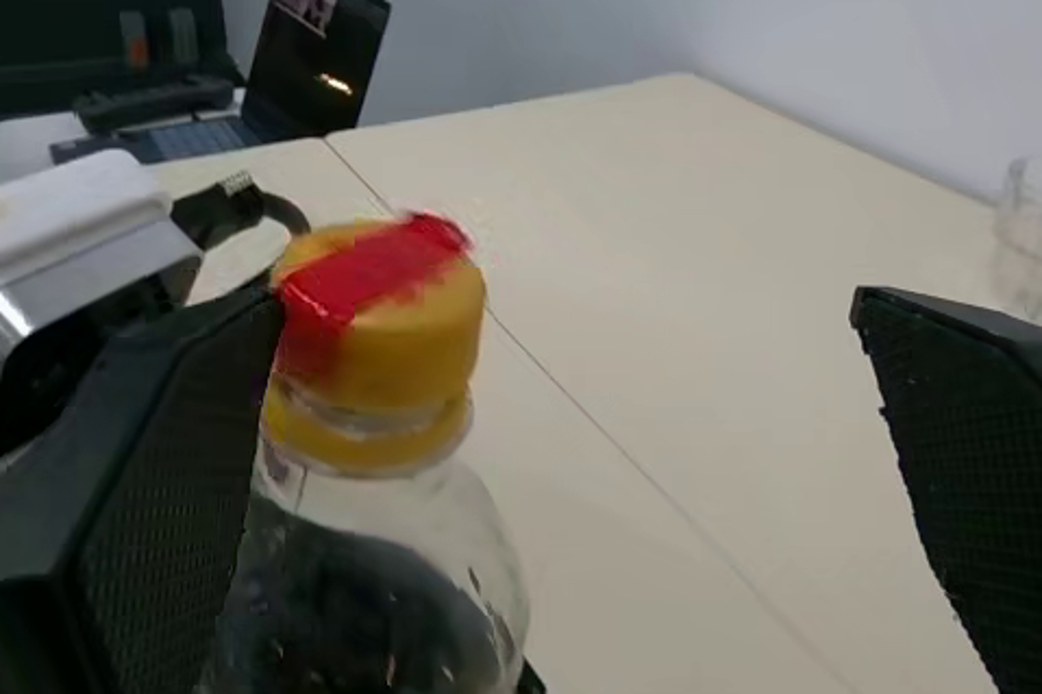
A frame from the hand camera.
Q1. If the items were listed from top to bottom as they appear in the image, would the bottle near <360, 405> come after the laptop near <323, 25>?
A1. Yes

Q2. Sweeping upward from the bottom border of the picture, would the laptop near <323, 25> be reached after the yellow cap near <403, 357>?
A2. Yes

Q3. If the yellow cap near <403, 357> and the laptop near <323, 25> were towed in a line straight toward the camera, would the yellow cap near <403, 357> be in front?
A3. Yes

